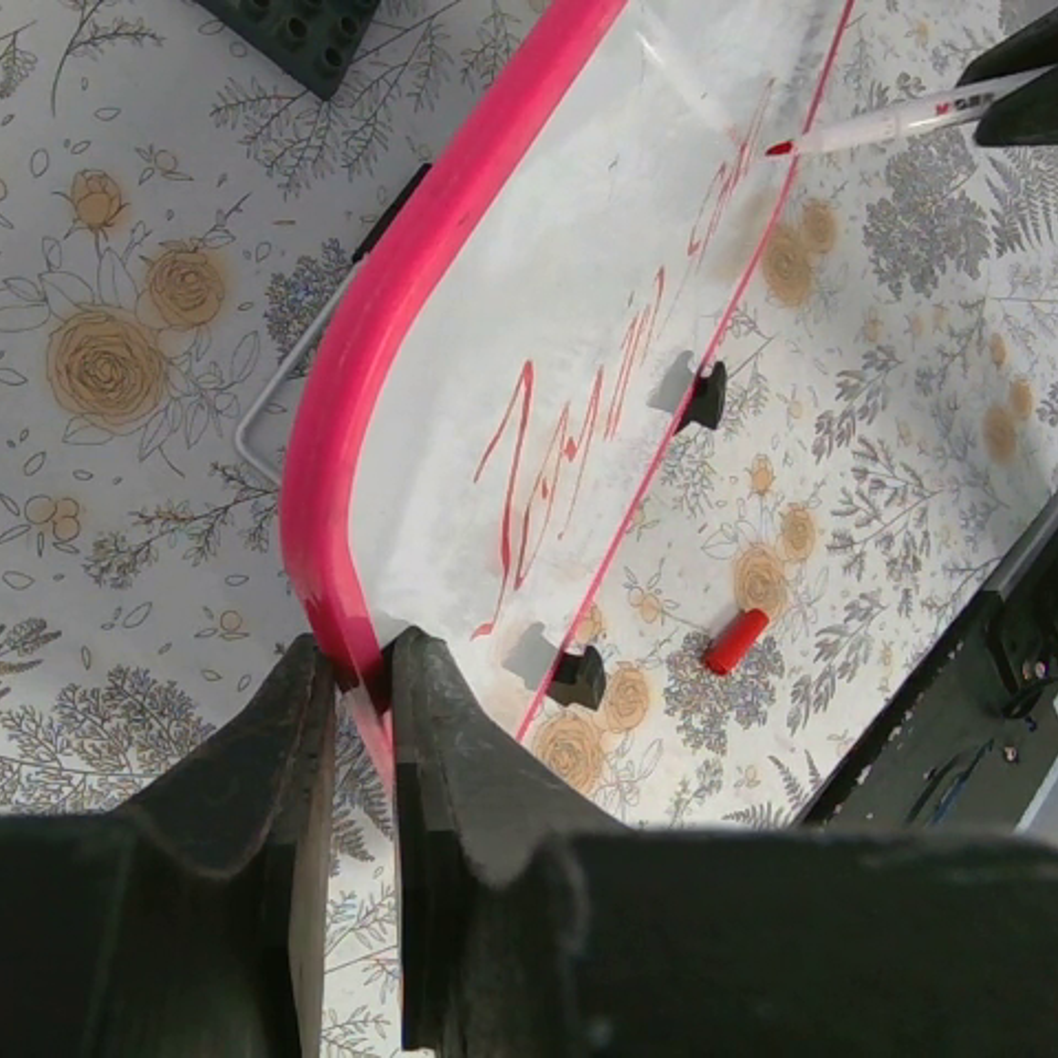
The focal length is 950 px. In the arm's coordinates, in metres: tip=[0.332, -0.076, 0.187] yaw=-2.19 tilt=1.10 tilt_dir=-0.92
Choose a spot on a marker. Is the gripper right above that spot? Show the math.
Marker: pixel (951, 109)
Spot straight below the gripper: (103, 664)
Gap right in the picture ≈ 0.186 m
Gap up in the picture ≈ 0.156 m
Picture right, in the arm's axes = (cos(yaw), sin(yaw)) = (cos(-2.19), sin(-2.19)) = (-0.580, -0.814)
Picture up, in the arm's axes = (-sin(yaw), cos(yaw)) = (0.814, -0.580)
Move = gap right · picture right + gap up · picture up = 0.186 · (-0.580, -0.814) + 0.156 · (0.814, -0.580) = (0.019, -0.242) m
Target = tip + move = (0.332, -0.076) + (0.019, -0.242) = (0.351, -0.318) m
Distance to move = √(0.019² + (-0.242)²) = 0.243 m
Lined up (within 0.02 m)? 0.243 ≥ 0.02, so no
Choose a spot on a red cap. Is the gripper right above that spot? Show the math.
Red cap: pixel (743, 633)
Spot straight below the gripper: (103, 664)
Gap right in the picture ≈ 0.297 m
Gap up in the picture ≈ 0.018 m
Picture right, in the arm's axes = (cos(yaw), sin(yaw)) = (cos(-2.19), sin(-2.19)) = (-0.580, -0.814)
Picture up, in the arm's axes = (-sin(yaw), cos(yaw)) = (0.814, -0.580)
Move = gap right · picture right + gap up · picture up = 0.297 · (-0.580, -0.814) + 0.018 · (0.814, -0.580) = (-0.158, -0.252) m
Target = tip + move = (0.332, -0.076) + (-0.158, -0.252) = (0.174, -0.328) m
Distance to move = √((-0.158)² + (-0.252)²) = 0.297 m
Lined up (within 0.02 m)? 0.297 ≥ 0.02, so no
